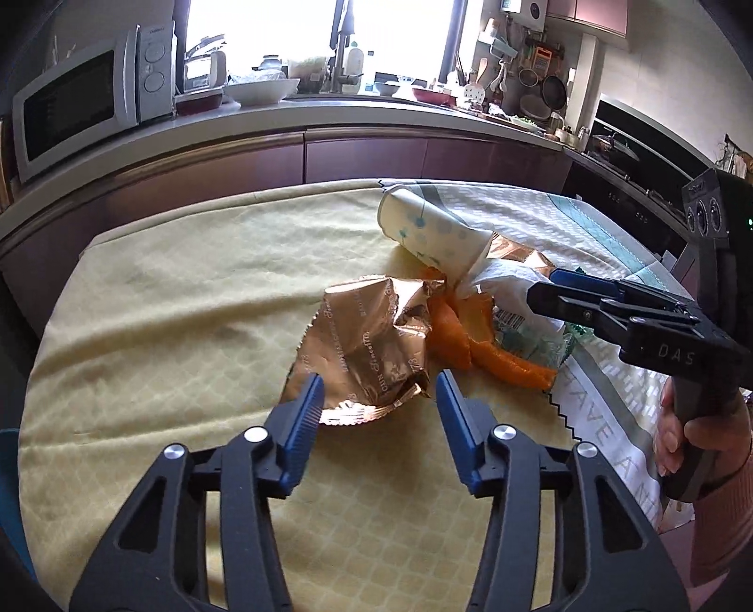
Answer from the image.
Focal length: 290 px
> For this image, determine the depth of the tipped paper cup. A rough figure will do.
19 centimetres
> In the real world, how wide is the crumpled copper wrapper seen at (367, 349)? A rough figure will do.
6 centimetres
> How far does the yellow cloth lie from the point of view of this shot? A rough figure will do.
16 centimetres
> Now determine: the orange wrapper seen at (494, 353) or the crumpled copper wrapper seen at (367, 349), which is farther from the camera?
the orange wrapper
